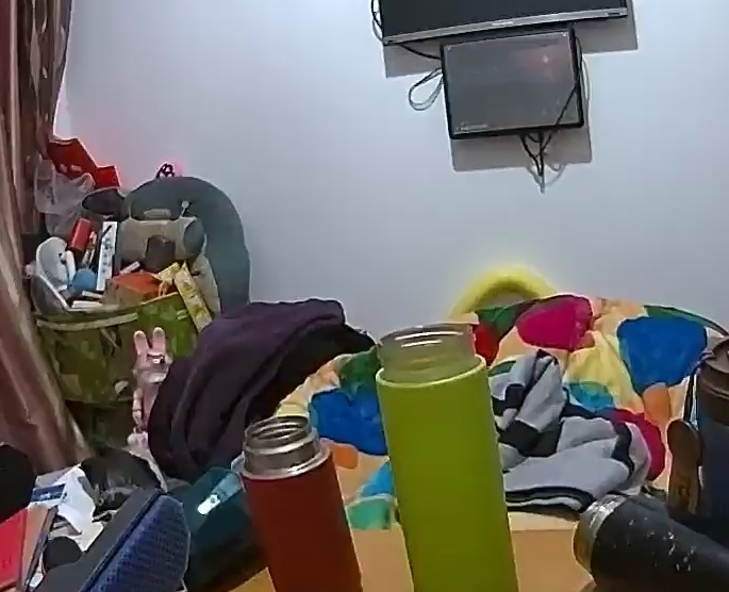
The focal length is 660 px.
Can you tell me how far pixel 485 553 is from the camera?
35.1cm

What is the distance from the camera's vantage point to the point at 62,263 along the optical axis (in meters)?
2.13

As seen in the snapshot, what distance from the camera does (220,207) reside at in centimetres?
217.1

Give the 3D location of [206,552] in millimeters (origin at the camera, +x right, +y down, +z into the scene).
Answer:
(-117, 181, 438)

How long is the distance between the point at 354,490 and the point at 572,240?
1304mm

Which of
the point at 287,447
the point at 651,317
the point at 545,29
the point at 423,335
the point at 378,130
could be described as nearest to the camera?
the point at 423,335

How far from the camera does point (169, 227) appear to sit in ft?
6.99

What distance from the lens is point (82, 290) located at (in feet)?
6.76

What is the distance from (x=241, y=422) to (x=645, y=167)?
1.37 metres

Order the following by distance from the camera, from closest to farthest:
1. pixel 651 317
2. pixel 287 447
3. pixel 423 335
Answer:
1. pixel 423 335
2. pixel 287 447
3. pixel 651 317

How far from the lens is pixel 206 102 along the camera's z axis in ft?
7.25

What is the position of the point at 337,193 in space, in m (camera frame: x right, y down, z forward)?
(-0.090, -0.332, 2.123)

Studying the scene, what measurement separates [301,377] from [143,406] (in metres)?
0.47

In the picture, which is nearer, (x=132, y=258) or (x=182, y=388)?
(x=182, y=388)

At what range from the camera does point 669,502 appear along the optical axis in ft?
1.20

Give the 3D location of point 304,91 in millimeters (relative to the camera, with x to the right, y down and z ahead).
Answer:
(-207, -667, 2082)

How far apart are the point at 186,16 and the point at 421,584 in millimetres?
2260

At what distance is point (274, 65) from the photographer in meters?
2.10

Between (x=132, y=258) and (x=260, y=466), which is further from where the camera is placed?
(x=132, y=258)

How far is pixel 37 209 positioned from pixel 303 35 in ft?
3.74

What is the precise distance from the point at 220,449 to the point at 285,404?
0.13 metres

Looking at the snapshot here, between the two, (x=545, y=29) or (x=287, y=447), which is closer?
(x=287, y=447)

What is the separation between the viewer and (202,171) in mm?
2269
